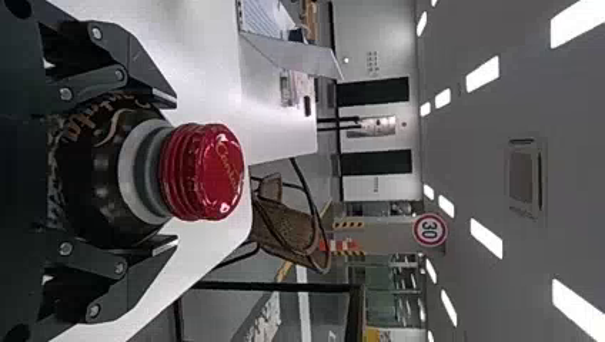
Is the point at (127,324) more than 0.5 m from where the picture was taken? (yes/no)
no
